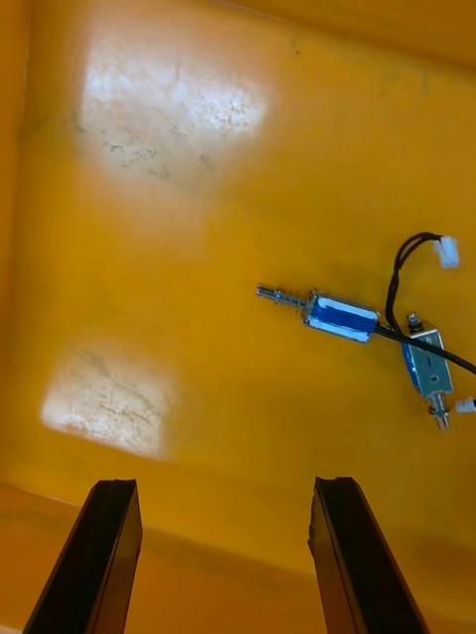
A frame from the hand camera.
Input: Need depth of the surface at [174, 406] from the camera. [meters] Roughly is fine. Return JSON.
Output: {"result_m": 0.21}
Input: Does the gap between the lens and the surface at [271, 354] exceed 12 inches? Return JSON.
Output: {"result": false}
